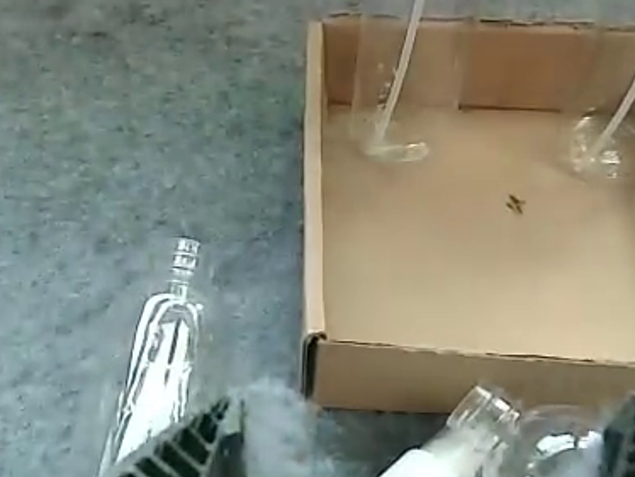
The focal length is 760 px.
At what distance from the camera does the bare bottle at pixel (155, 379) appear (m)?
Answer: The bare bottle at pixel (155, 379) sits about 0.247 metres away.
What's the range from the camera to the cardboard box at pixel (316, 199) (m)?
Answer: Around 0.246 metres.
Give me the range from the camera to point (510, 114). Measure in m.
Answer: 0.337 metres or so.
